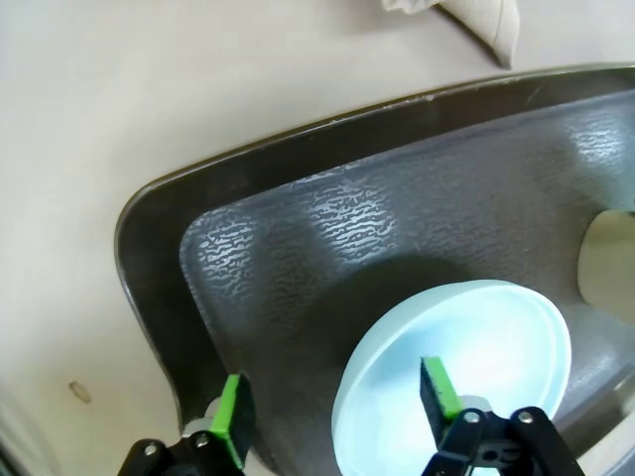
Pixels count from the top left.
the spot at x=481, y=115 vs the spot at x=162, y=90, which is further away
the spot at x=481, y=115
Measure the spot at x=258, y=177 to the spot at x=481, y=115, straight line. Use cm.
roughly 11.8 cm
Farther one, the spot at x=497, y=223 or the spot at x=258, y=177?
the spot at x=497, y=223
